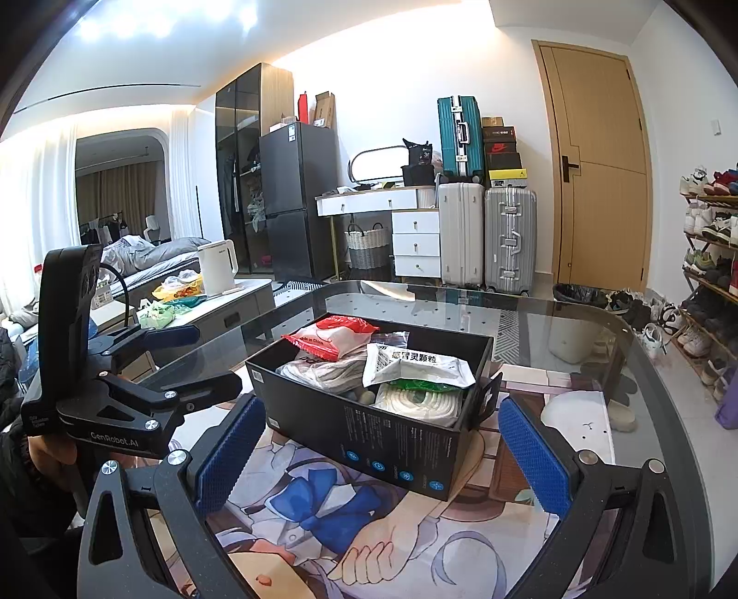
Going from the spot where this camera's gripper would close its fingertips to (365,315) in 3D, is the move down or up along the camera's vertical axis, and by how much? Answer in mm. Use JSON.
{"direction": "up", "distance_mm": 41}

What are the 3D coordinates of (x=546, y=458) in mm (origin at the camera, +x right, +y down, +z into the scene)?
(48, 41, 66)

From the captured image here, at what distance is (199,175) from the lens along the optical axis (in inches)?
100.62

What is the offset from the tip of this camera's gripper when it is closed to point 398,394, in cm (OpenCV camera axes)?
(0.9, 1.4, 5.6)

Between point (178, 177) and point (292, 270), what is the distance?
7.138 feet

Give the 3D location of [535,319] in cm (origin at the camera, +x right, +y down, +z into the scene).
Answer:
(27.1, 0.1, 45.3)

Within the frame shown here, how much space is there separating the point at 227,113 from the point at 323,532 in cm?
344.0

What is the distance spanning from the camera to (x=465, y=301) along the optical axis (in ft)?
1.804

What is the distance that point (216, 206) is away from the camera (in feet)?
8.631

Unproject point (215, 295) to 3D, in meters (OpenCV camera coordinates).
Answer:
(-0.718, -0.099, 1.058)

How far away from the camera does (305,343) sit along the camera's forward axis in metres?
0.236

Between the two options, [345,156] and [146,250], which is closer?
[146,250]

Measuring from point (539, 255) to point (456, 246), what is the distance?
2.688 feet

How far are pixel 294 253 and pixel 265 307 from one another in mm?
1352

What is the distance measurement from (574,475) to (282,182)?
101.92 inches

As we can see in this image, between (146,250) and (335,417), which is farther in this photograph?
(146,250)

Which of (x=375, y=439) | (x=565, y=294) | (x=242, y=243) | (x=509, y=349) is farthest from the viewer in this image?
(x=242, y=243)

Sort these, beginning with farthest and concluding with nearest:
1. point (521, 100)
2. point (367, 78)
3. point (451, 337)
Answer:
point (367, 78) → point (521, 100) → point (451, 337)

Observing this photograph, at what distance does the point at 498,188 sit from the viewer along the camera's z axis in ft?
5.220

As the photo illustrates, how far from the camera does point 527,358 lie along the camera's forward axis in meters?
0.335

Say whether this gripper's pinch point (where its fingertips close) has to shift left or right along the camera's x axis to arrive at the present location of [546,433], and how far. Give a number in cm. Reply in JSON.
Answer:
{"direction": "right", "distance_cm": 5.1}

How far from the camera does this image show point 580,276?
191.7 cm

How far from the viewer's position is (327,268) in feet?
8.043

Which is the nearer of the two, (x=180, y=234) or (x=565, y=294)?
(x=565, y=294)

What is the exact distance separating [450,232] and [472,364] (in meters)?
1.713

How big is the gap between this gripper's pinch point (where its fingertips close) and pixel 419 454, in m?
0.057

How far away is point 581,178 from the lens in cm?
160.6
